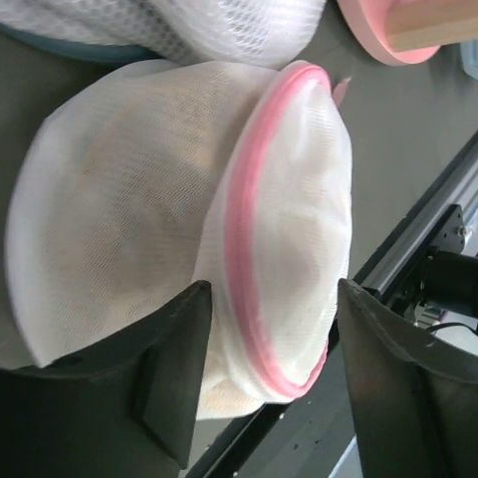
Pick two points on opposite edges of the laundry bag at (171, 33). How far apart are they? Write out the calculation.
Actual size ≈ 13.4 cm
Edges: (13, 33), (313, 33)
Size in pixels = 313 - 13 = 300 px
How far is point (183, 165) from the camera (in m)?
0.134
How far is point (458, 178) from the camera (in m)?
0.473
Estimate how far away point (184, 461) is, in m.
0.103
